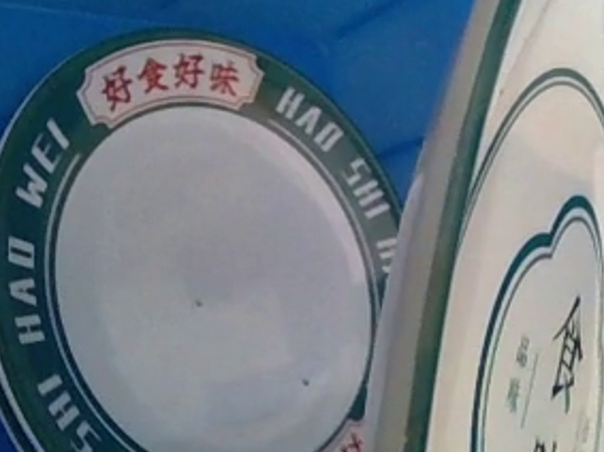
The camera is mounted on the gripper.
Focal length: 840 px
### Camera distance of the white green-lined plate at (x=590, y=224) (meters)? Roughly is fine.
Depth: 0.15m.

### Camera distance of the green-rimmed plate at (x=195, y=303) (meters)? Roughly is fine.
Depth: 0.29m.

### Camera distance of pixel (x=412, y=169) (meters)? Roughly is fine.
Depth: 0.35m.

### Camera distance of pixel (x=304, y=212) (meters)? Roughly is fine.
Depth: 0.33m.

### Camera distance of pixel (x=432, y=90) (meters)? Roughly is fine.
Depth: 0.34m.

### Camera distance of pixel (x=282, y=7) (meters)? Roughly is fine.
Depth: 0.33m.

